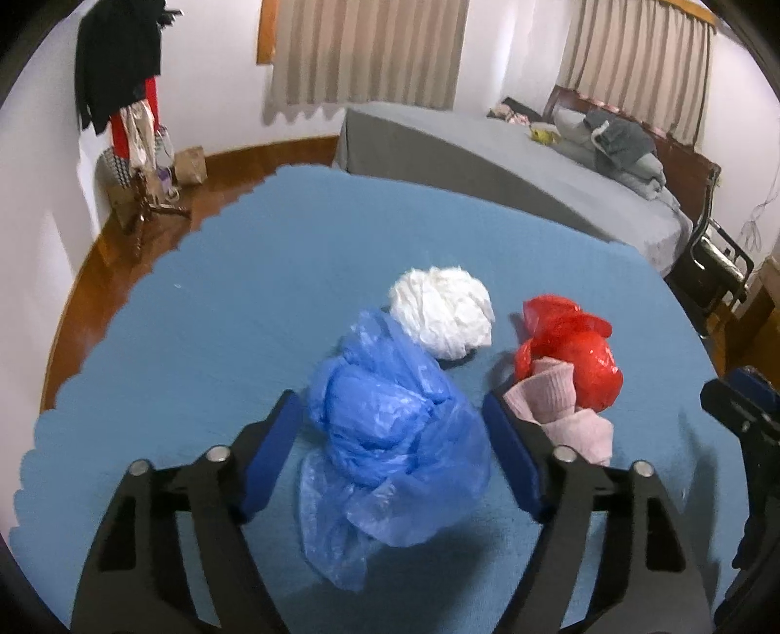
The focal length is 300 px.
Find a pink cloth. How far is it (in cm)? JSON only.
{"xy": [560, 405], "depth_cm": 11.6}
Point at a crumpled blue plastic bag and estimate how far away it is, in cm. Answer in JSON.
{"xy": [395, 439], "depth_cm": 10.0}
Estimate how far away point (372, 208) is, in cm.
29.8
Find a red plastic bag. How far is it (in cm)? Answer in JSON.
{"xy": [570, 351], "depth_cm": 13.0}
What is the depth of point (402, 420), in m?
0.103
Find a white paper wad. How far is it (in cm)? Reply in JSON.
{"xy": [441, 312], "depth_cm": 13.9}
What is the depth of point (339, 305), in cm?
19.4
